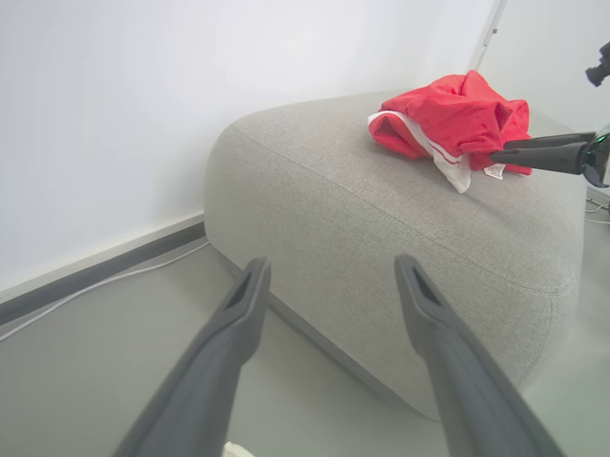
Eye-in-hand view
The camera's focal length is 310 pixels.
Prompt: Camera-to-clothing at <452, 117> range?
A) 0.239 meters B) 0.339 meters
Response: B

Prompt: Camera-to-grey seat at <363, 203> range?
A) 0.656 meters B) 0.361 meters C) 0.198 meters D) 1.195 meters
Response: B

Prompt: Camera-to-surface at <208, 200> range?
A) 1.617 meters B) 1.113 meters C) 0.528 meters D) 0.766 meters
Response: C

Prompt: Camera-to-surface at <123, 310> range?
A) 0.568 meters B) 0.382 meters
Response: A

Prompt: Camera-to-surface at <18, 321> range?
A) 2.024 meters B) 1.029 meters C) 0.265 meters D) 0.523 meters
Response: D

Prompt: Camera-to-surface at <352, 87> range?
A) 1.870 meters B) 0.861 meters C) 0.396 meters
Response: B

